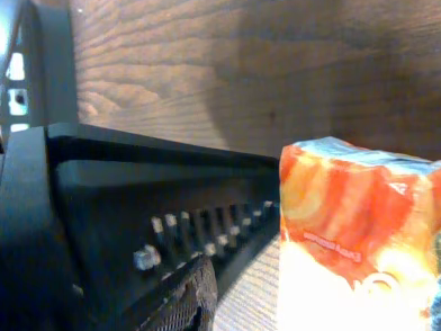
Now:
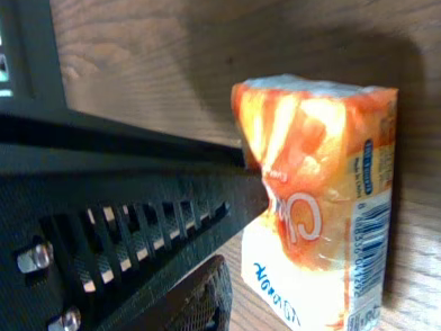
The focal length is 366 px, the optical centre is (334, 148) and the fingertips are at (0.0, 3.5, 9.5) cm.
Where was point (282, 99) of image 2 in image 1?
[354, 173]
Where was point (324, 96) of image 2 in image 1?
[406, 174]
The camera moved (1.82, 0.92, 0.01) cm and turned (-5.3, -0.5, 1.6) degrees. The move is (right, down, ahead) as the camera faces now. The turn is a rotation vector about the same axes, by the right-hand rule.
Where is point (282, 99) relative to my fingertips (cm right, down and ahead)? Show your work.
In image 1: (354, 173)
Lens distortion: small
Corrected for the turn = (354, 173) rotated by (5.3, 0.5, -1.6) degrees = (357, 139)
Disparity in x = 357 - 282 = 75 px
Pixels from centre = 357 - 334 = 23 px
Depth = (focal length * move right - pixels from centre * move ahead) / disparity = (366 * 1.82 - 23 * 0.01) / 75 = (666.12 - 0.23) / 75 = 665.89 / 75 = 8.9 cm
Right of the camera = (x - centre x) * depth / focal length = (282 - 334) * 8.9 / 366 = -1.3 cm
Down from the camera = (y - centre y) * depth / focal length = (99 - 148) * 8.9 / 366 = -1.2 cm
Offset = (right, down, depth) - fingertips = (-1.3, -1.2, 8.9) - (0.0, 3.5, 9.5) = (-1.3, -4.7, -0.6) cm
Would the fingertips close on that exact spot? no
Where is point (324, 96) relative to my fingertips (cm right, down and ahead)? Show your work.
In image 1: (406, 174)
Lens distortion: small
Corrected for the turn = (406, 174) rotated by (5.3, 0.5, -1.6) degrees = (409, 138)
Disparity in x = 409 - 324 = 85 px
Pixels from centre = 409 - 334 = 75 px
Depth = (focal length * move right - pixels from centre * move ahead) / disparity = (366 * 1.82 - 75 * 0.01) / 85 = (666.12 - 0.75) / 85 = 665.37 / 85 = 7.8 cm
Right of the camera = (x - centre x) * depth / focal length = (324 - 334) * 7.8 / 366 = -0.2 cm
Down from the camera = (y - centre y) * depth / focal length = (96 - 148) * 7.8 / 366 = -1.1 cm
Offset = (right, down, depth) - fingertips = (-0.2, -1.1, 7.8) - (0.0, 3.5, 9.5) = (-0.2, -4.6, -1.7) cm
Would the fingertips close on that exact spot? no
